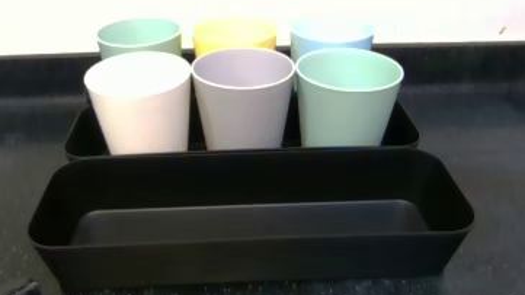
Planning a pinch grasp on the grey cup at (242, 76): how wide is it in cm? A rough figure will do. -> The grey cup at (242, 76): about 7 cm.
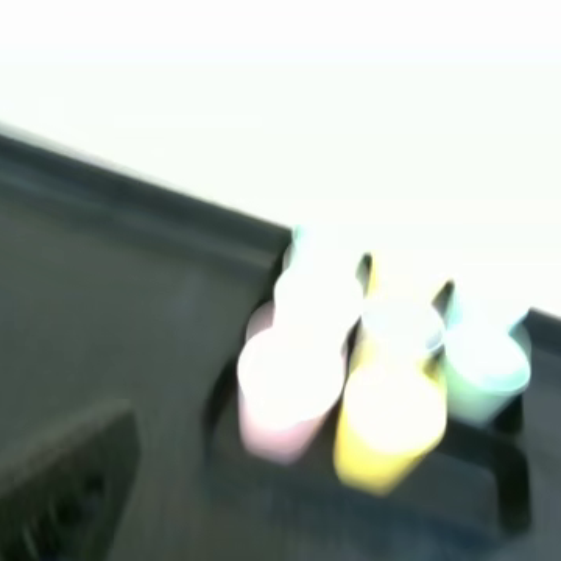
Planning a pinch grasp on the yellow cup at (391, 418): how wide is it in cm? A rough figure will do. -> The yellow cup at (391, 418): about 7 cm.
